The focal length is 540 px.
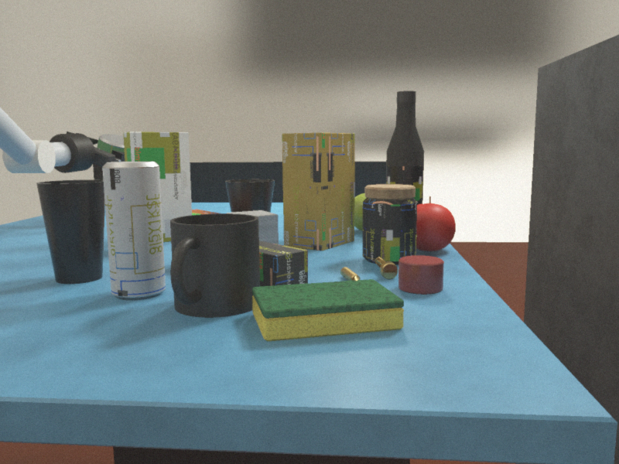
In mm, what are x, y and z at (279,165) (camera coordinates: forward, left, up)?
(1405, 77, 174)

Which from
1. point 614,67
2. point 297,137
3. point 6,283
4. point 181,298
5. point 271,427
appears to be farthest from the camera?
point 614,67

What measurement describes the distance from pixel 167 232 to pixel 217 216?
1.106 feet

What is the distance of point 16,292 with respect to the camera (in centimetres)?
56.2

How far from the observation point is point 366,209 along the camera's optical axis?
0.680 meters

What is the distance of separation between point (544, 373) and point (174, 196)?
24.89 inches

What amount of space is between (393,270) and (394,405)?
11.91 inches

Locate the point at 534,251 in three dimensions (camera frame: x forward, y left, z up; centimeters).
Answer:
(135.3, -56.3, -4.9)

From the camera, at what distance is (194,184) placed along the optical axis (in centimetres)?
143.3

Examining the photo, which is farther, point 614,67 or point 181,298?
point 614,67

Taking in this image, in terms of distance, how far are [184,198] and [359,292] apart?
476 millimetres

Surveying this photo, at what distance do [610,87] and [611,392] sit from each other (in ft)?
1.749

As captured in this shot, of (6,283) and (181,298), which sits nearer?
(181,298)

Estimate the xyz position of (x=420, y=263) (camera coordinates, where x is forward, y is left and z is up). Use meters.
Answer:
(0.543, -0.111, -0.031)

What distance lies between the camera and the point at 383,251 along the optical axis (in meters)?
0.670

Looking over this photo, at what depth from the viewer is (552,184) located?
4.045ft

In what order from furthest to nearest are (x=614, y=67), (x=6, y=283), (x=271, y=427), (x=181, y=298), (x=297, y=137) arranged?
(x=614, y=67), (x=297, y=137), (x=6, y=283), (x=181, y=298), (x=271, y=427)

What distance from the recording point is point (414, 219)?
67.5 cm

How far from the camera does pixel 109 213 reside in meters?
0.519

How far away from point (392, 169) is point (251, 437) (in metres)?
0.605

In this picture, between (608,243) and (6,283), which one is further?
(608,243)

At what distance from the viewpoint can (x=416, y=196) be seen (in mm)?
855

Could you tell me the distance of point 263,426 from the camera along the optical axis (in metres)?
0.314
